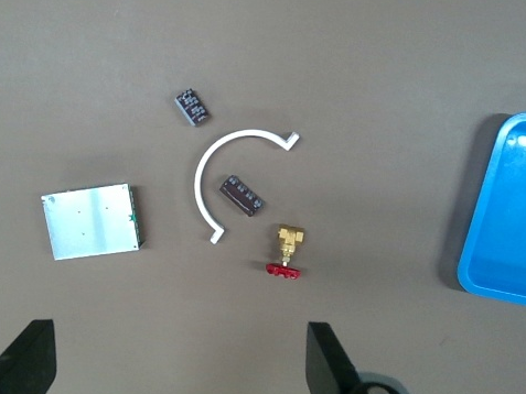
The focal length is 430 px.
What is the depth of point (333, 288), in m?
0.653
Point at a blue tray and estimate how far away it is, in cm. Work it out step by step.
Location: (508, 256)
Opposite edges: (507, 121), (507, 299)
Span in the image = 299 - 121 = 178 px
Physical span ≈ 25.3 cm
Depth = focal length × physical span / span in the image = 430 × 25.3 / 178 = 61.1 cm
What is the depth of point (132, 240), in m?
0.624
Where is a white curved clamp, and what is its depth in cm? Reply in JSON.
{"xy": [286, 143], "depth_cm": 60.4}
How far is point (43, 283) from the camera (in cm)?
68.0
